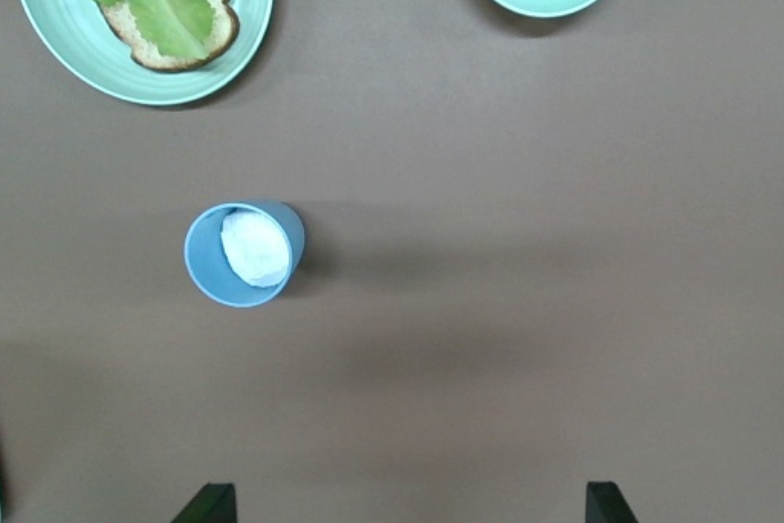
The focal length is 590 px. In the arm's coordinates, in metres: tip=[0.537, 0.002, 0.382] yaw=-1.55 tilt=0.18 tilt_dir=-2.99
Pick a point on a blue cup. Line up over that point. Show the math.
Blue cup: pixel (207, 263)
Spot straight below the gripper: (428, 227)
Error right in the picture ≈ -0.172 m
Error up in the picture ≈ -0.008 m
Picture right, in the arm's axes = (cos(yaw), sin(yaw)) = (cos(-1.55), sin(-1.55)) = (0.021, -1.000)
Picture up, in the arm's axes = (-sin(yaw), cos(yaw)) = (1.000, 0.021)
Move = error right × picture right + error up × picture up = -0.172 × (0.021, -1.000) + (-0.008) × (1.000, 0.021) = (-0.012, 0.172) m
Target = tip + move = (0.537, 0.002) + (-0.012, 0.172) = (0.525, 0.174) m
Distance to move = √((-0.012)² + 0.172²) = 0.172 m
Lined up before moving (within 0.02 m)? 0.172 ≥ 0.02, so no
